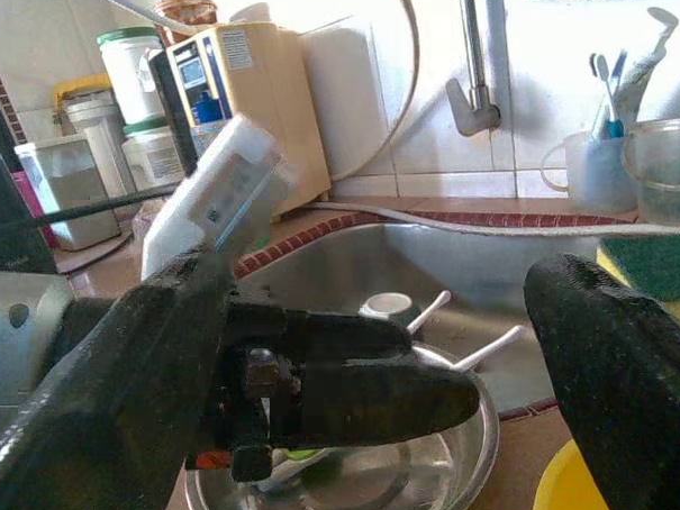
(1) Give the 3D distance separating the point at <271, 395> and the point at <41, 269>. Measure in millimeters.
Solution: approx. 625 mm
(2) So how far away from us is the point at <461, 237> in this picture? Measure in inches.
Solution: approx. 21.7 in
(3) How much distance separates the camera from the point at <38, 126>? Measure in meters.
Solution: approx. 0.977 m
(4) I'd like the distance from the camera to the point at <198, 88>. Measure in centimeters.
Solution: approx. 64.9 cm
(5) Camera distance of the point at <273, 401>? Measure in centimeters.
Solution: approx. 13.1 cm
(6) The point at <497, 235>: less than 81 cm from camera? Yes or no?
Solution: yes
